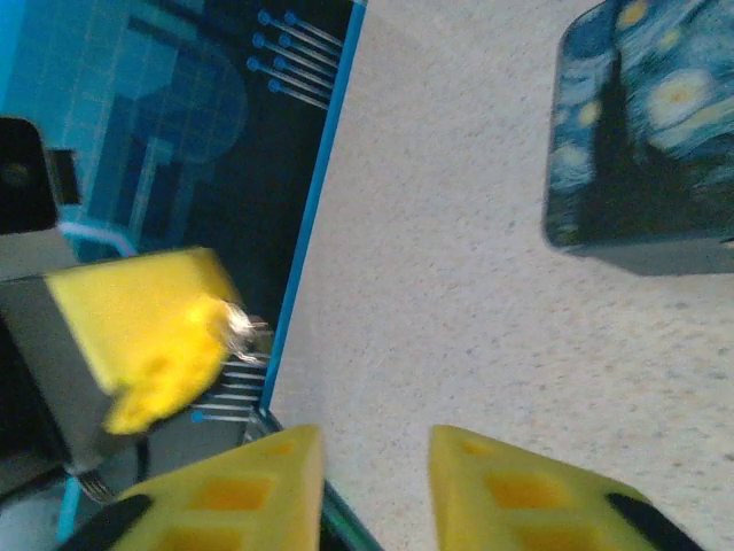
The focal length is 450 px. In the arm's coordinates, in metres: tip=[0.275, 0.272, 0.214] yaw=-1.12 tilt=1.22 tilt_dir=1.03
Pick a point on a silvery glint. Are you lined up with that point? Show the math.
Silvery glint: at (235, 321)
Where the gripper would land if it went straight down: right of the image
Error right in the image: about -0.040 m
Error up in the image: about 0.036 m
Image right, in the arm's axes = (cos(yaw), sin(yaw)) = (cos(-1.12), sin(-1.12)) = (0.436, -0.900)
Image up, in the arm's axes = (-sin(yaw), cos(yaw)) = (0.900, 0.436)
Move = error right * image right + error up * image up = -0.040 * (0.436, -0.900) + 0.036 * (0.900, 0.436) = (0.015, 0.052) m
New position = tip + move = (0.275, 0.272) + (0.015, 0.052) = (0.290, 0.324) m
Distance to move = sqrt(0.015^2 + 0.052^2) = 0.054 m
Lined up (within 0.02 m)? 0.054 >= 0.02, so no
